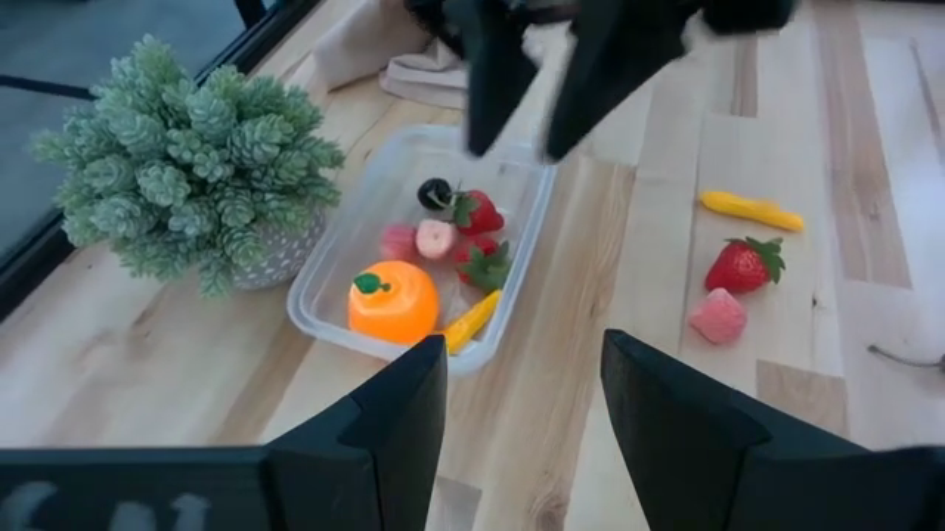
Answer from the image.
Where, left or right, would the pink berry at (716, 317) be in a top-bottom flipped copy of the picture? right
Suppose a check flags an error unless the small yellow pepper at (759, 211) sits right of the gripper from the camera's view. Would the check pass? yes
